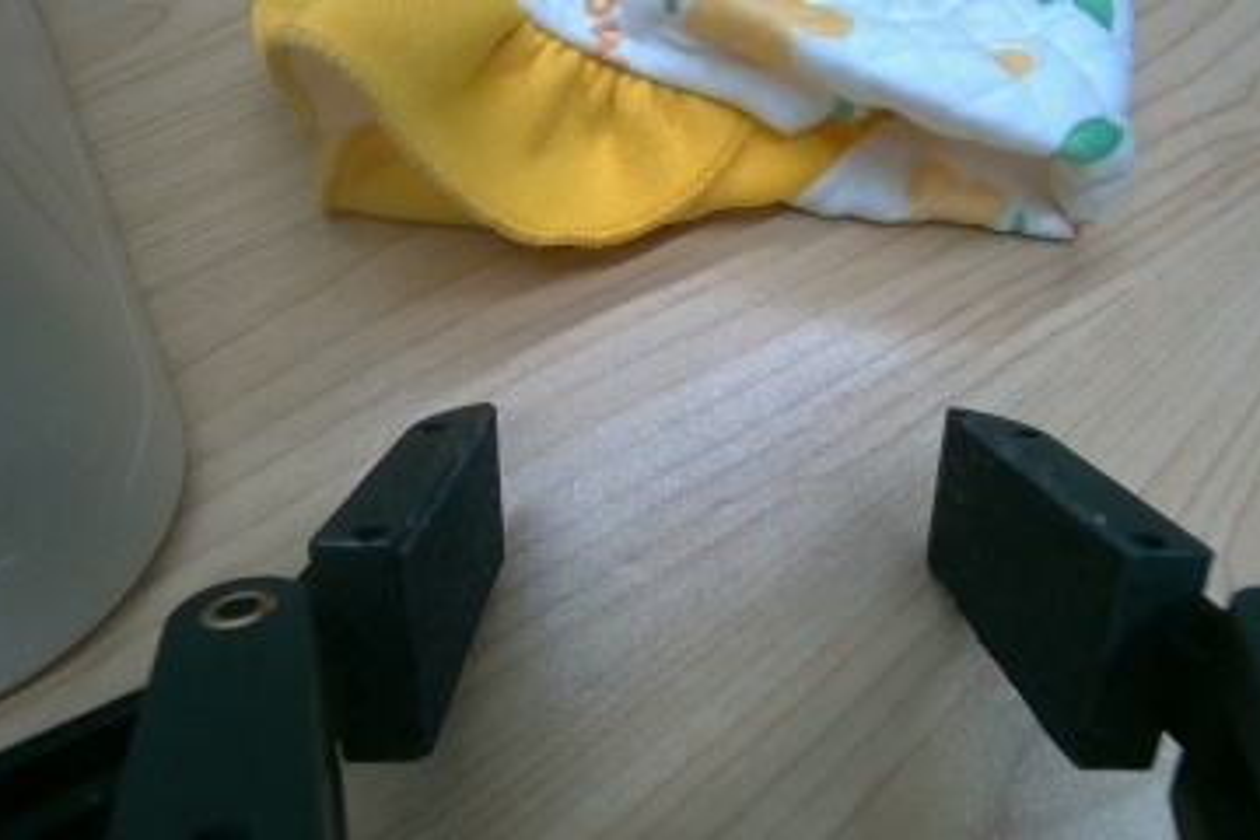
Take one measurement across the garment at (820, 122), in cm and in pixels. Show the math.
Real size ≈ 12.8 cm
Edges: (302, 122), (1128, 122)
Size in pixels = 1128 - 302 = 826 px
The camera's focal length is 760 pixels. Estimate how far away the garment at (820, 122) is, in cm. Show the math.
Depth = focal length · real size / size in pixels = 760 · 12.8 / 826 = 11.8 cm
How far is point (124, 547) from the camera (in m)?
0.096
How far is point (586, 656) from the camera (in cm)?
10.0
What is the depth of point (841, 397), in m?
0.120
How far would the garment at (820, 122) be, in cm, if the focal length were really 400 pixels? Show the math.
Depth = focal length · real size / size in pixels = 400 · 12.8 / 826 = 6.2 cm
